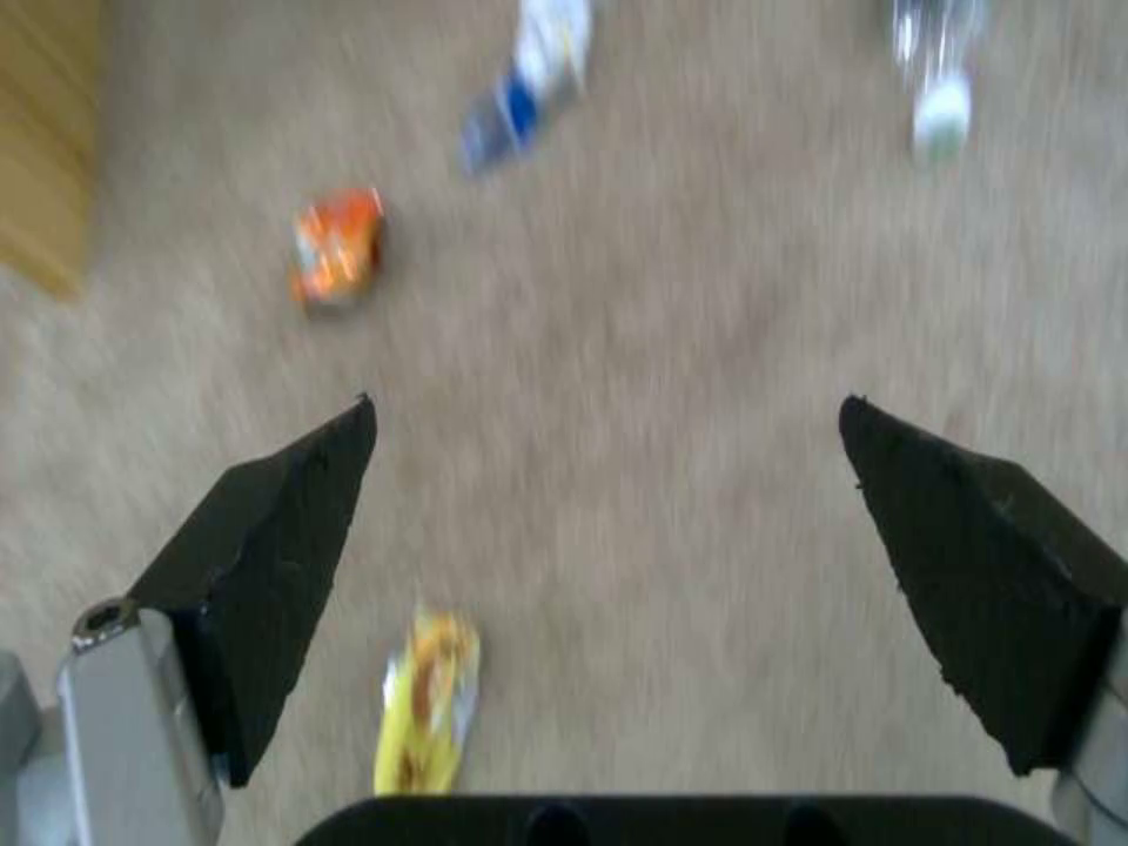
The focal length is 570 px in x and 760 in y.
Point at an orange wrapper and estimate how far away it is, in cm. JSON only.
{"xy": [338, 246], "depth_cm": 41.8}
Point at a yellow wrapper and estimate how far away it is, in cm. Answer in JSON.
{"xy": [429, 705], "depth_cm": 32.0}
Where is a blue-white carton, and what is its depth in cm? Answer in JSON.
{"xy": [524, 99], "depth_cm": 43.9}
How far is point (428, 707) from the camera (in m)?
0.320
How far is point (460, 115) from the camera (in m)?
0.490
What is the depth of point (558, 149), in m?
0.452
